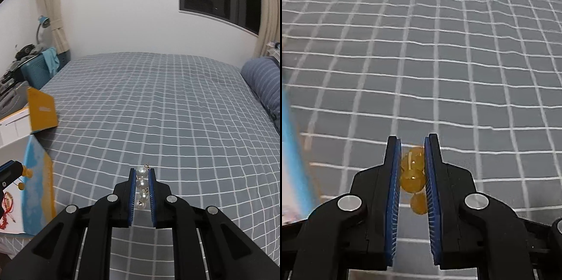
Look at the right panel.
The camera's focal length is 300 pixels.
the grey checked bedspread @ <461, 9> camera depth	498 mm
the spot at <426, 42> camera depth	440 mm
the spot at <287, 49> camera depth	415 mm
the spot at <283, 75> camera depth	382 mm
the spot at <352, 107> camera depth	360 mm
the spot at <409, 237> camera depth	286 mm
